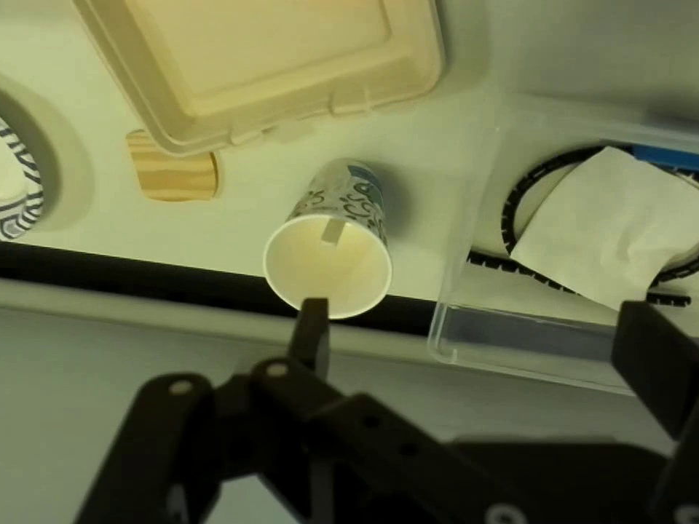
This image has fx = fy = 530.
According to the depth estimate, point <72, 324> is 22.4 in from the camera.
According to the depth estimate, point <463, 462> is 3.1 in from the camera.
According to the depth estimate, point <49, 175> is 19.1 in from the camera.
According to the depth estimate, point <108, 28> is 14.9 in from the camera.
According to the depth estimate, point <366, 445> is 3.3 in from the camera.
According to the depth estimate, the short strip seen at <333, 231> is 16.7 in from the camera.
